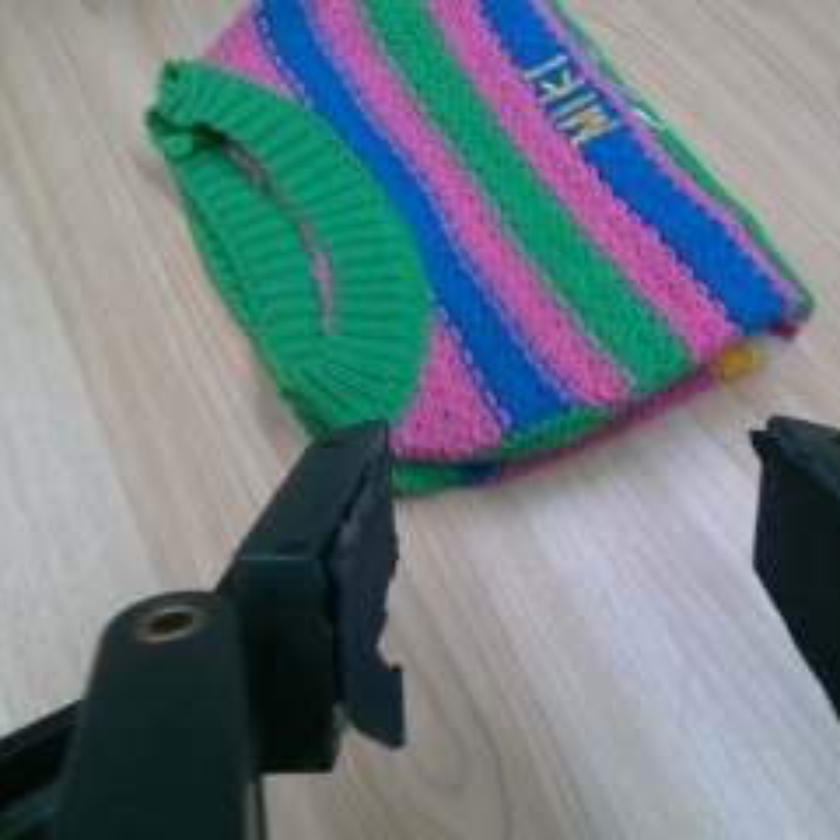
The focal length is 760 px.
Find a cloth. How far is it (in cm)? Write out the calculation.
Pixel: (495, 271)
Edge pixels: (254, 335), (637, 103)
Size in pixels = sqrt((637 - 254)^2 + (335 - 103)^2) = 448 px
Actual size ≈ 11.7 cm
Distance from the camera = focal length * actual size / size in pixels = 760 * 11.7 / 448 = 19.8 cm
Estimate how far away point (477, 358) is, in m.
0.173
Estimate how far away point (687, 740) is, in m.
0.158
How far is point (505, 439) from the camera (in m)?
0.165
